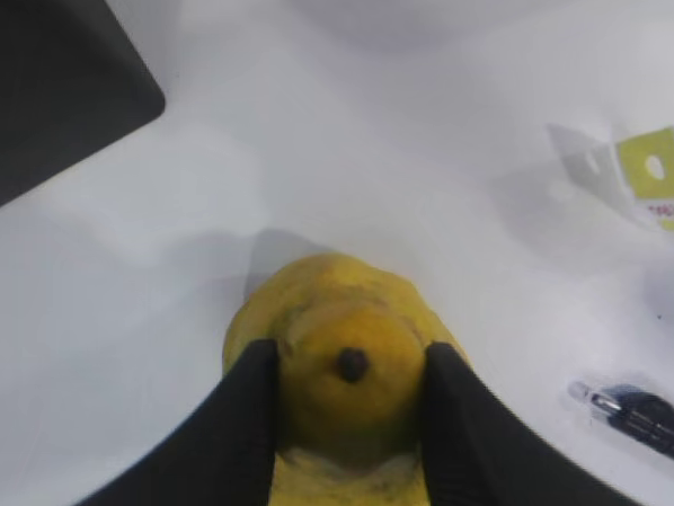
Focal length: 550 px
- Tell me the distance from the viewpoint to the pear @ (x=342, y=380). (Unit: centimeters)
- Approximately 10.0 cm.
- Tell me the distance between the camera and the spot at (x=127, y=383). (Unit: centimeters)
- 17.7 cm or so.
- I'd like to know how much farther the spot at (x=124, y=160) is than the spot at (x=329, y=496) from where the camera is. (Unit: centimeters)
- 5.5 cm.
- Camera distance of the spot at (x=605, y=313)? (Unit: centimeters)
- Roughly 18.1 cm from the viewpoint.
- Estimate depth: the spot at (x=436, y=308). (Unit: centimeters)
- About 17.9 cm.
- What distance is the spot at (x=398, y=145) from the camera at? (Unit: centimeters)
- 17.7 cm from the camera.
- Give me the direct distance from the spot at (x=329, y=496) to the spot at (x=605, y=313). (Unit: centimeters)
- Around 11.3 cm, point to point.
